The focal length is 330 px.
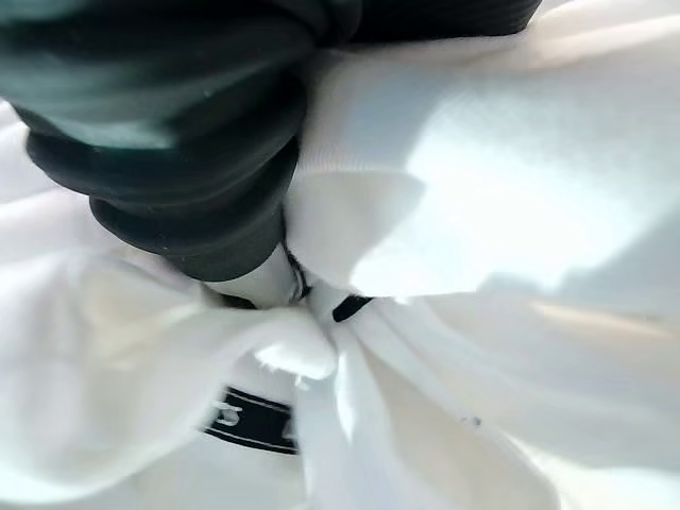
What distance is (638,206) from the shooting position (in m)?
0.069

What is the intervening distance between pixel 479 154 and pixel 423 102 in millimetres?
17

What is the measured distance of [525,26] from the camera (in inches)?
2.69

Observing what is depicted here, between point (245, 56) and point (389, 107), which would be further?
point (389, 107)

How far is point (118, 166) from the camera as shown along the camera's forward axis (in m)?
0.066

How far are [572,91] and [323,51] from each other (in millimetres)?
51

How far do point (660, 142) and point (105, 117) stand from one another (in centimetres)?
10.2

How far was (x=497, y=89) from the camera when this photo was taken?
68mm

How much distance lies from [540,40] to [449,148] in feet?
0.084

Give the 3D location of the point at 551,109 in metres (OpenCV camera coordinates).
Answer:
(0.045, -0.032, 0.067)

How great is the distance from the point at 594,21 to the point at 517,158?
0.030 m

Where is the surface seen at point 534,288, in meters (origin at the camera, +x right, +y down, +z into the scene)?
(0.053, 0.005, 0.086)

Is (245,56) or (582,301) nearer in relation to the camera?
(245,56)

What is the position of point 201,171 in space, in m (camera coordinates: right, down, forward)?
(-0.025, -0.019, 0.066)

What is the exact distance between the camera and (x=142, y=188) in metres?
0.067

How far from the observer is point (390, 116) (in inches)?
2.95

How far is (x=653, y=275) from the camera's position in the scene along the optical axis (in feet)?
0.246

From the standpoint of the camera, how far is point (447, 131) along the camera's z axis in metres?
0.073

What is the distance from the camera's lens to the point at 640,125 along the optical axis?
0.211 feet
